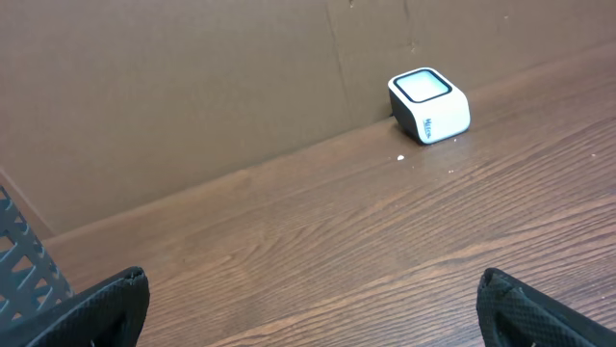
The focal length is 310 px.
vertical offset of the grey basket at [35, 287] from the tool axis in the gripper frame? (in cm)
10.1 centimeters down

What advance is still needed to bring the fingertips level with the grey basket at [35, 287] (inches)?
~3.7 inches

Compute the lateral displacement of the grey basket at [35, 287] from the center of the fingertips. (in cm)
19.9 centimeters left

